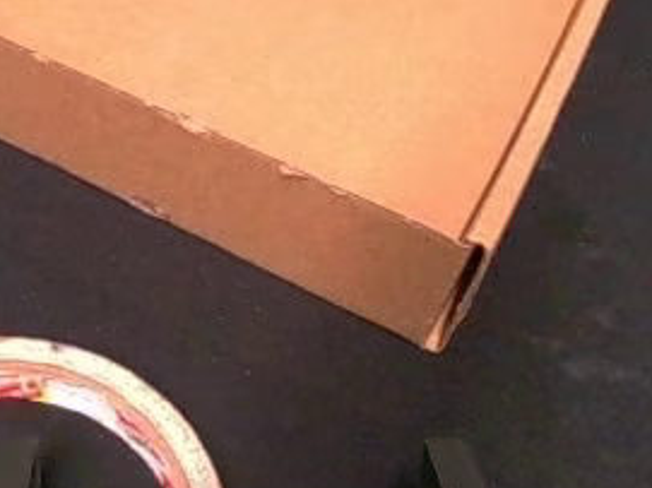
the spot at pixel [49, 147] camera distance = 24 cm.
closer: the spot at pixel [633, 58] or the spot at pixel [542, 219] = The spot at pixel [542, 219].
estimated 3D distance, the spot at pixel [537, 424] to the spot at pixel [547, 128] = 7 cm.
